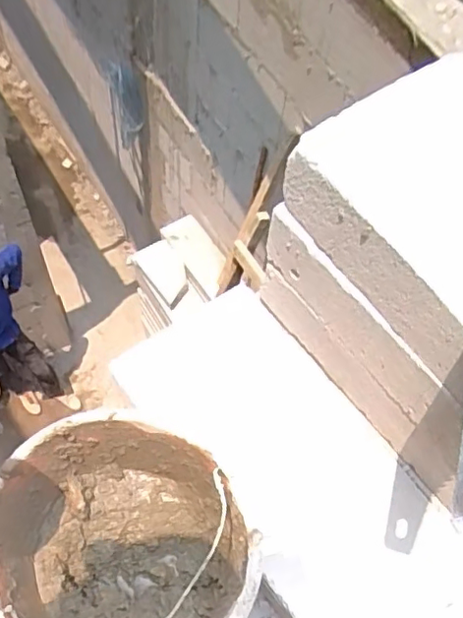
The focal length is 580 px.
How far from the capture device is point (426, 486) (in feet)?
2.009

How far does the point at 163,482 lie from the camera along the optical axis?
0.599 metres

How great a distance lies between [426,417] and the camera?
552 millimetres

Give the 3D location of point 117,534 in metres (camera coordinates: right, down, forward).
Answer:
(-0.123, 0.246, 0.577)

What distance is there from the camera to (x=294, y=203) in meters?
0.591

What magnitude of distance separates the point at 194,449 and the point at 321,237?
230mm

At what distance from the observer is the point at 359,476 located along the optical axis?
0.619 meters

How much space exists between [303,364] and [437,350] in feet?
0.709

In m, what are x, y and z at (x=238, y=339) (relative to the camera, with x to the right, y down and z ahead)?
(0.008, 0.046, 0.708)

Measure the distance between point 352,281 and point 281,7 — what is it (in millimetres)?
1913

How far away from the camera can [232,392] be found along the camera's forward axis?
27.11 inches

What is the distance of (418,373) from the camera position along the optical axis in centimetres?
53.2

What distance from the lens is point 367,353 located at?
0.589 meters

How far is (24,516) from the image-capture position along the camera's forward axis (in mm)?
518

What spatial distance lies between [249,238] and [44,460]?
204.8 cm

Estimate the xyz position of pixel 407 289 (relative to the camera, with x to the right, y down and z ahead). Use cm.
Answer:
(14.5, -0.7, 50.0)
